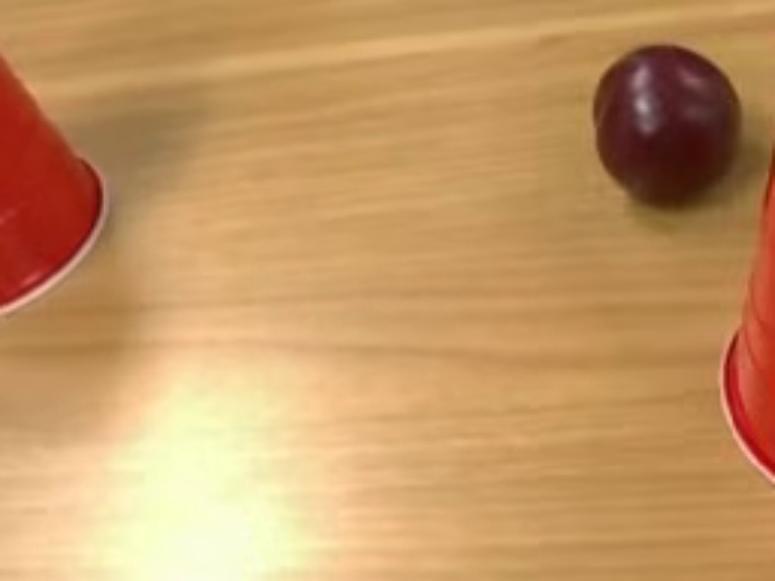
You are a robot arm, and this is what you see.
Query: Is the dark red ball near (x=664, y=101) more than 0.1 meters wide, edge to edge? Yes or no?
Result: No
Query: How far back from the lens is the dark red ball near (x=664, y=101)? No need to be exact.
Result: 0.39 meters
